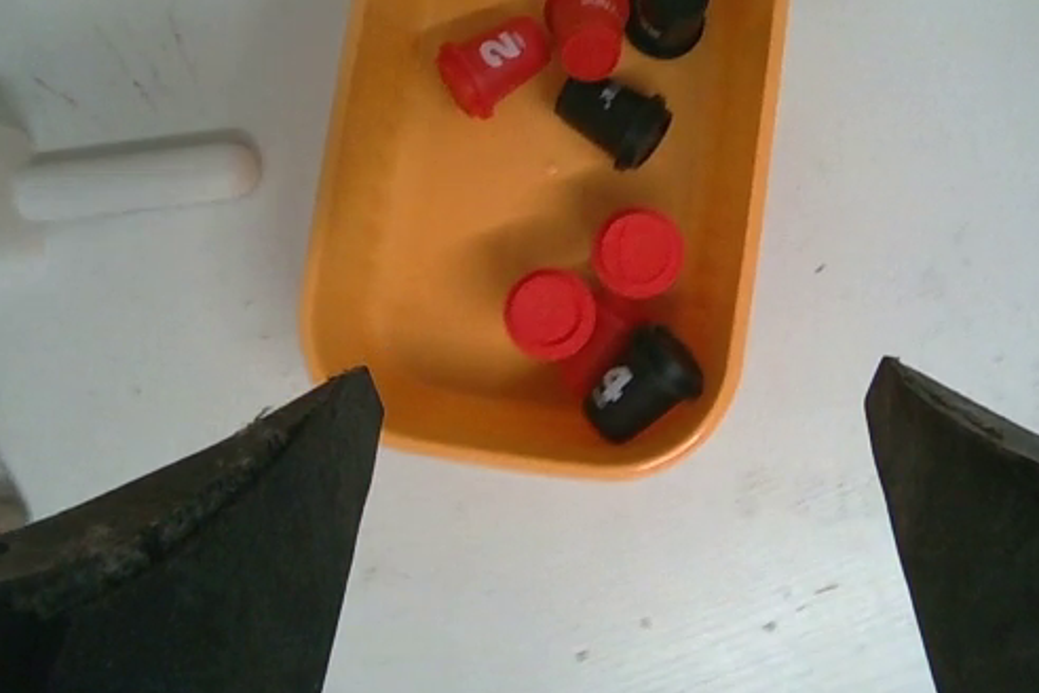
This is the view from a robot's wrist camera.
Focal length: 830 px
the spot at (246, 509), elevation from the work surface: 27.2 cm
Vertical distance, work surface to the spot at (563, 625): 0.0 cm
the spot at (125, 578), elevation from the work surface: 29.5 cm
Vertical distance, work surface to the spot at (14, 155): 1.6 cm
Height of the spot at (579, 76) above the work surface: 3.4 cm
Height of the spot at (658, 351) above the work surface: 5.7 cm
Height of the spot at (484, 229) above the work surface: 0.0 cm
